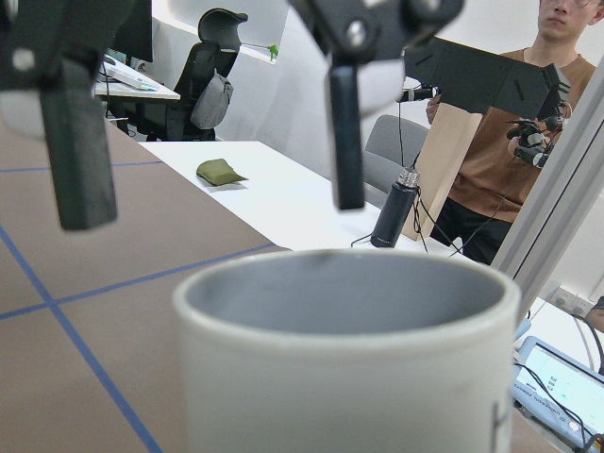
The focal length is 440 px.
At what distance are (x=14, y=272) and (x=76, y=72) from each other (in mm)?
501

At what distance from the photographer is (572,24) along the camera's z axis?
56.91 inches

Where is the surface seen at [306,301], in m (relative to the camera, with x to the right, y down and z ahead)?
(0.001, 0.024, 0.137)

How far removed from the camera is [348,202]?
0.664ft

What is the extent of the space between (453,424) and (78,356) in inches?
20.15

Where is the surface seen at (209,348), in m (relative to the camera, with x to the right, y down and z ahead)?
(-0.017, 0.023, 0.081)

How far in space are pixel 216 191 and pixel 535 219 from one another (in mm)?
904

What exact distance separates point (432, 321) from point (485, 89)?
1.135 meters

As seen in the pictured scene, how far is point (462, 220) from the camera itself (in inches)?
61.60

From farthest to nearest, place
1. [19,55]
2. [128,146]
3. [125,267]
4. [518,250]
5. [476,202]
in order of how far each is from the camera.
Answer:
[476,202]
[128,146]
[125,267]
[518,250]
[19,55]

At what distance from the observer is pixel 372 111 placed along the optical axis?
0.671 ft

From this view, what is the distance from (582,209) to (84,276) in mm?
638

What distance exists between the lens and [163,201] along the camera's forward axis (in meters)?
0.880

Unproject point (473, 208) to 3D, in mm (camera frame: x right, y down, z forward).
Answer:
(604, -59, 1539)

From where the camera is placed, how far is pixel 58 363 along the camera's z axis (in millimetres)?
476

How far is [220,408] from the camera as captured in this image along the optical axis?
85mm

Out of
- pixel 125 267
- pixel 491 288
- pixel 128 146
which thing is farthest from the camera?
pixel 128 146

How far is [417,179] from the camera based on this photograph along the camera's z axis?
46.61 inches

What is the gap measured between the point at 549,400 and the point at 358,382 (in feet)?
2.807

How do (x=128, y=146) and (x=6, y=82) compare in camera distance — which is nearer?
(x=6, y=82)

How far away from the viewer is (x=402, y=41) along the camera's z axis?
19.0cm

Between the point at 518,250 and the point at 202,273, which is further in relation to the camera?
the point at 518,250

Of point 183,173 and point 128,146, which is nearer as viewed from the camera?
point 128,146
